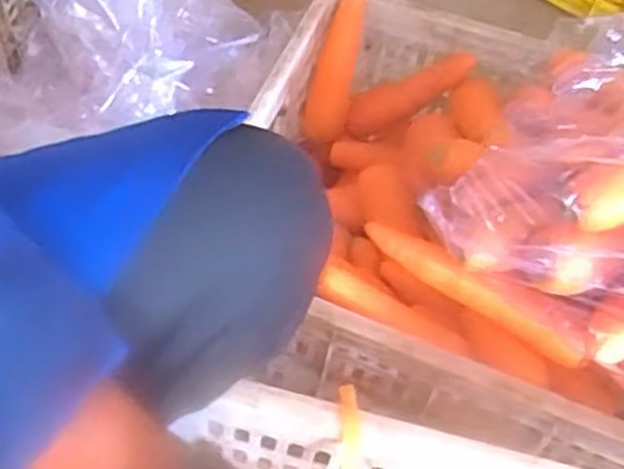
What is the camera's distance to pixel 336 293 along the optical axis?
614mm

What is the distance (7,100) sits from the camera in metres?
0.769

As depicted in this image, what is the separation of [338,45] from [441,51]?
10.4 centimetres

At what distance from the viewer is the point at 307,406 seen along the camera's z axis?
1.674ft

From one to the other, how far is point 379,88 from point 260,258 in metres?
0.473

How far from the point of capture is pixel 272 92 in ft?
2.406

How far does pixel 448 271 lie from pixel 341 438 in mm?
164

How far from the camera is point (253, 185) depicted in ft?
1.474

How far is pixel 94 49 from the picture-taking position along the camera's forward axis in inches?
30.20

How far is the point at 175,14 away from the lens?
0.809 m

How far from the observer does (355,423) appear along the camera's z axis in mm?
510

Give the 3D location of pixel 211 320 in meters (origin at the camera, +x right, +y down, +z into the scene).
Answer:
(-0.051, 0.042, 0.414)

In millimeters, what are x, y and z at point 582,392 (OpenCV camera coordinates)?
(188, 107, 617)

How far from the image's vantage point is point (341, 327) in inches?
23.70

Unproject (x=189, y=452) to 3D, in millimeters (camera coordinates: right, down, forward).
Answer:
(-49, 84, 331)
